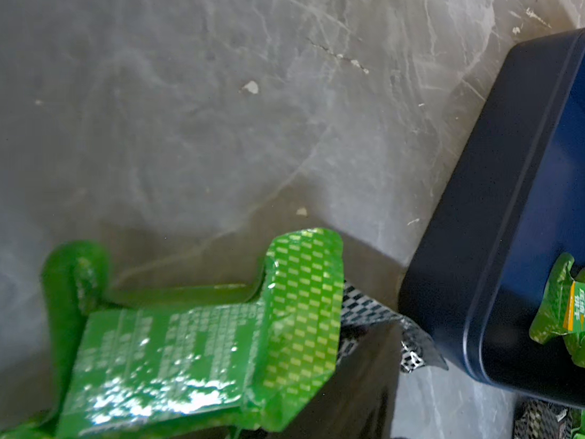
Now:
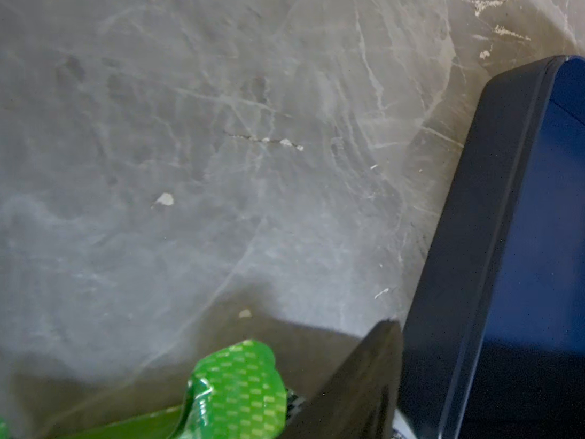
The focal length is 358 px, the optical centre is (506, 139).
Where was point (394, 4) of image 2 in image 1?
out of view
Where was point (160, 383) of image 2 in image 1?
[223, 259]
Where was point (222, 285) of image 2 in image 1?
[287, 180]
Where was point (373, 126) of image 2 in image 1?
[425, 68]
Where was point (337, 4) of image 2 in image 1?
out of view
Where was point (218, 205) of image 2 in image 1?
[294, 104]
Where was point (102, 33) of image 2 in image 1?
out of view
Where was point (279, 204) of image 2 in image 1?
[343, 117]
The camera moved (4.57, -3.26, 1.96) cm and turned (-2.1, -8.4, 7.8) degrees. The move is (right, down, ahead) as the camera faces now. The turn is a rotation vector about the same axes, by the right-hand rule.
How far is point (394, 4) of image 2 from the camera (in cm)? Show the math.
Match in image 1: out of view, so can't triangulate
Estimated depth ≈ 18.7 cm
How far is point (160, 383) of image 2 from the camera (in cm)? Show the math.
Match in image 1: (223, 259)
Lens distortion: small, but non-square pixels can throw off triangulation
Estimated depth ≈ 12.8 cm
